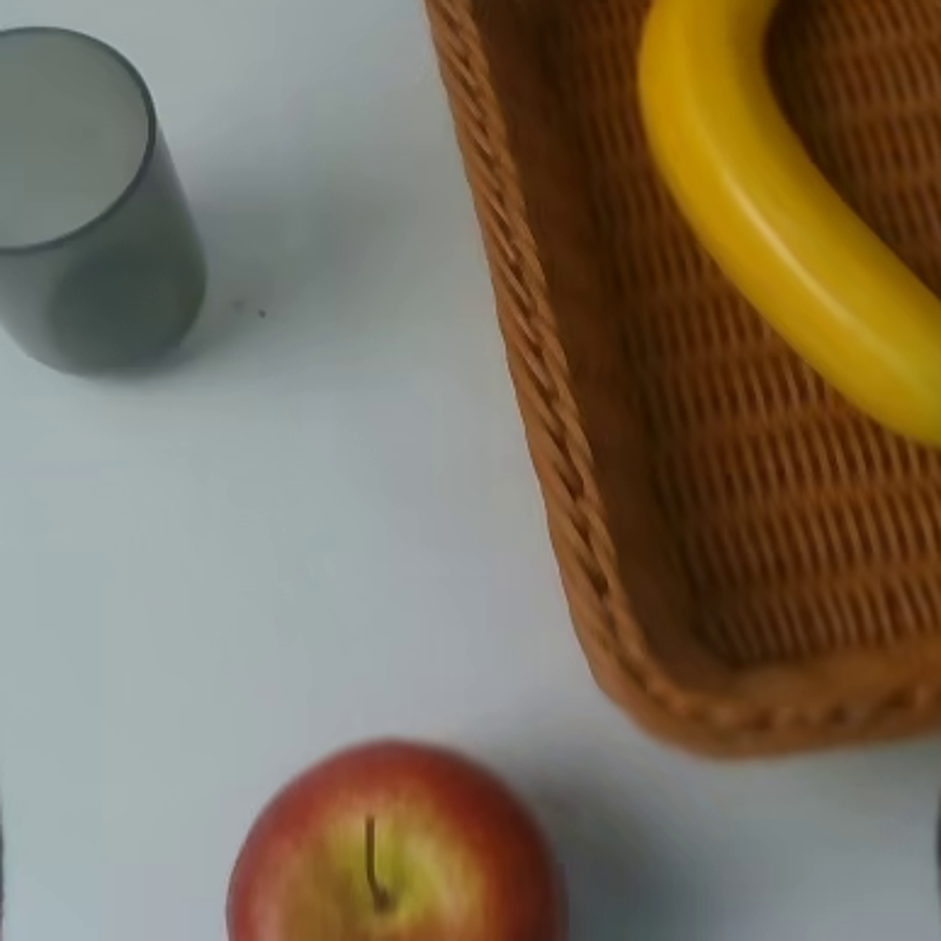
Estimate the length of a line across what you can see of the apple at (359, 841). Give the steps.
Actual size ≈ 7.1 cm
Endpoints: (246, 841), (543, 841)
Size in the image = 543 − 246 = 297 px
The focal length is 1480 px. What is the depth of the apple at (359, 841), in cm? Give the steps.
Distance = focal length × actual size / size in the image = 1480 × 7.1 / 297 = 35.4 cm
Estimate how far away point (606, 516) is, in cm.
38.3
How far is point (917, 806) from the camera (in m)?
0.412
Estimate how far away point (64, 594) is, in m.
0.449
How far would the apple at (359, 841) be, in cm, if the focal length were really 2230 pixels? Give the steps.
Distance = focal length × actual size / size in the image = 2230 × 7.1 / 297 = 53.3 cm
